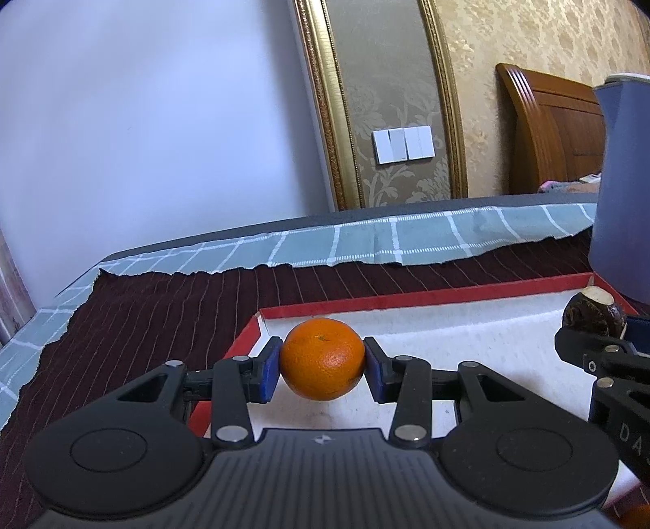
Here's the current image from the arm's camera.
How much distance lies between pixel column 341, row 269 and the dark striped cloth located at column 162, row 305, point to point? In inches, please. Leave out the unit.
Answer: 9.5
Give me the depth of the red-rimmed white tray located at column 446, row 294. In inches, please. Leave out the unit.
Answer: 9.0
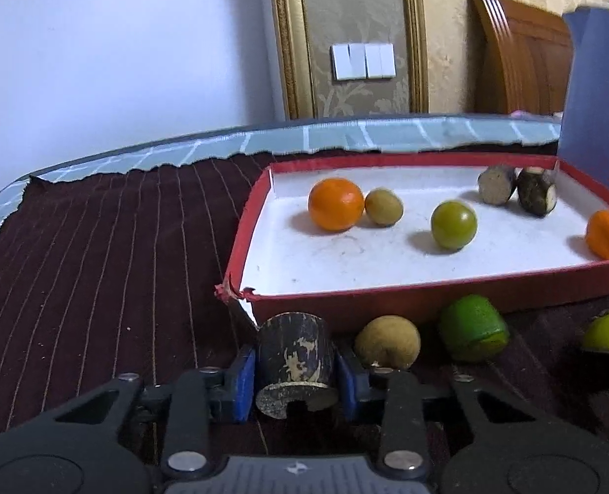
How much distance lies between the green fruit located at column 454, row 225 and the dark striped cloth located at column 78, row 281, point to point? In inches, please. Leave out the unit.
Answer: 11.3
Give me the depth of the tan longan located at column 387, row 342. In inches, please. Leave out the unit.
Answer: 6.3
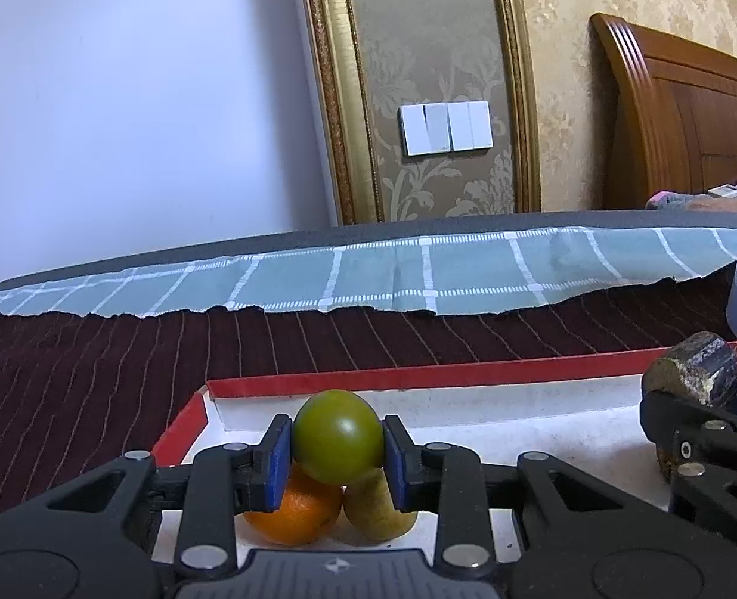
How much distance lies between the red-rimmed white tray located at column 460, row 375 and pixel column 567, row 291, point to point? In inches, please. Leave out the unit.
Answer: 7.4
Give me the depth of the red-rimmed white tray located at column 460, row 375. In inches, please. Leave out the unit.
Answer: 8.5
